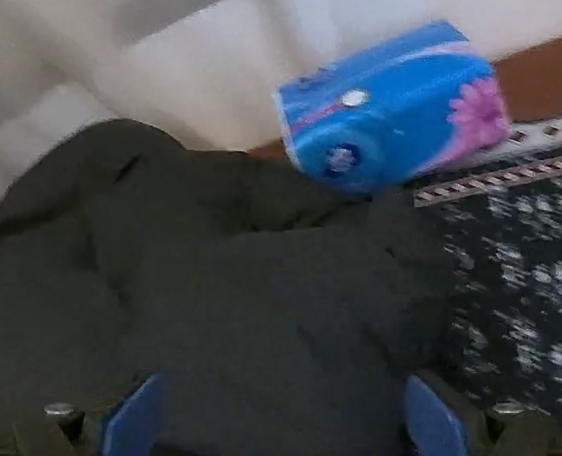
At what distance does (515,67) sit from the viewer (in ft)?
1.50

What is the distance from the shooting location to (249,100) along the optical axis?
46.1 cm

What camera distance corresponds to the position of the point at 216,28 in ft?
1.35

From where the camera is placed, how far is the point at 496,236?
37.7 centimetres

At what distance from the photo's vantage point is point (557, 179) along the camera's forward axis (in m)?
0.39

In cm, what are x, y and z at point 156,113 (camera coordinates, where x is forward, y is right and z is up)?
(46.4, -9.8, 9.1)

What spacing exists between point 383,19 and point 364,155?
10.8cm

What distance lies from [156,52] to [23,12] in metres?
0.10

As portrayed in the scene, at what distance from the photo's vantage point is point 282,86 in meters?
0.43

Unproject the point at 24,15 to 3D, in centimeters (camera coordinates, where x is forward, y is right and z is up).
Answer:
(38.7, -18.4, 15.5)

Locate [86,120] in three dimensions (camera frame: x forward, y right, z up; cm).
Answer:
(46.7, -15.8, 8.9)

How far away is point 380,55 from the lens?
15.78 inches

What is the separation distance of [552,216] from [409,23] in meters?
0.17

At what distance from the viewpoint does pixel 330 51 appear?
43.0 cm

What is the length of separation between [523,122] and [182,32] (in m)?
0.26

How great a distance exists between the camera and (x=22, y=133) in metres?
0.48
